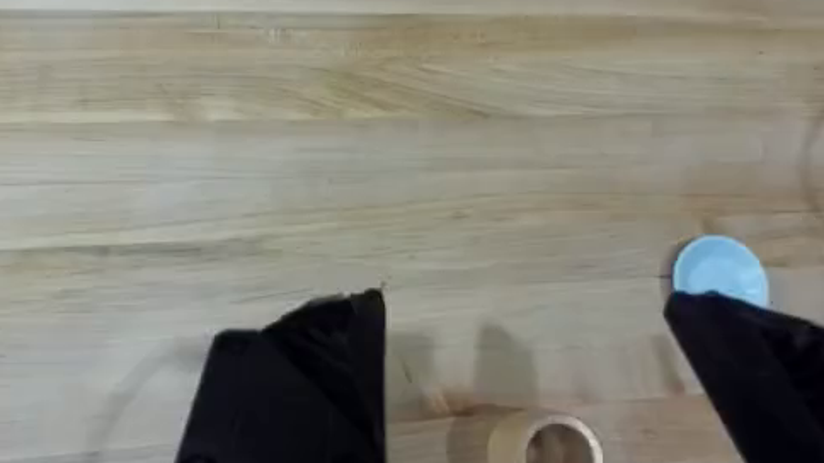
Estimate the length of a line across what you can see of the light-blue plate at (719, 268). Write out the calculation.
Actual size ~ 7.3 cm
Edges: (676, 258), (765, 275)
Apparent size = sqrt((765 - 676)**2 + (275 - 258)**2) = 91 px
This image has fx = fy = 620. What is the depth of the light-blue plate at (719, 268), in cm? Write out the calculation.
Depth = focal length * actual size / apparent size = 620 * 7.3 / 91 = 49.7 cm
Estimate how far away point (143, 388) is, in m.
0.41
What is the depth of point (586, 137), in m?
0.50
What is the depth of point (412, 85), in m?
0.49
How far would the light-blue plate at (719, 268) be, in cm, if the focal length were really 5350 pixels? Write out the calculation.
Depth = focal length * actual size / apparent size = 5350 * 7.3 / 91 = 429.2 cm
